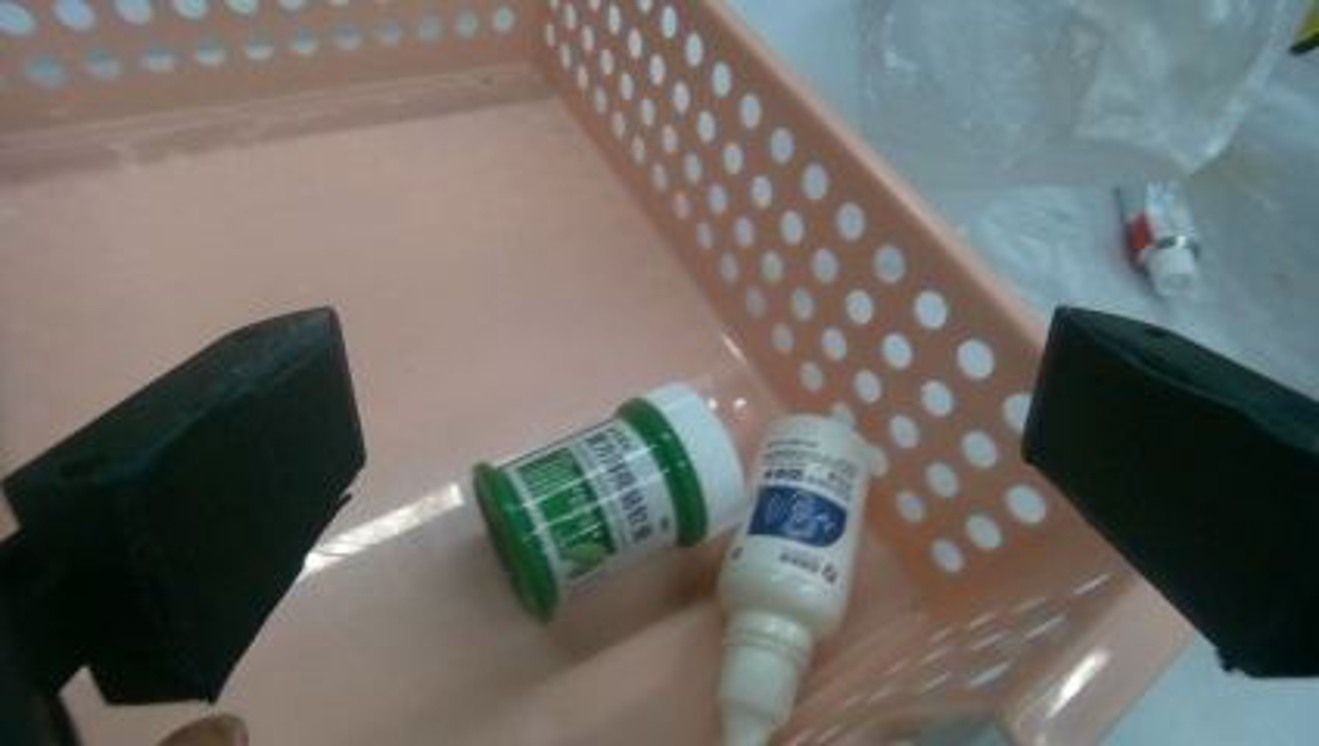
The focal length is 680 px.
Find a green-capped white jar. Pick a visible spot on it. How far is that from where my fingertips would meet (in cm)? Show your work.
Where the fingertips would meet: pixel (689, 344), depth ≈ 10.8 cm
Green-capped white jar: pixel (611, 495), depth ≈ 14.7 cm
Forward = object depth - fingertip depth = 14.7 - 10.8 = 3.9 cm
Right of the fingertips ≈ -1.5 cm
Down from the fingertips ≈ 3.1 cm
Distance = √(forward² + right² + down²) = √(3.9² + (-1.5)² + 3.1²) = 5.2 cm
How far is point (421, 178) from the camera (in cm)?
23.8
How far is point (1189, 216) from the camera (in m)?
0.290
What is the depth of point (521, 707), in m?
0.154
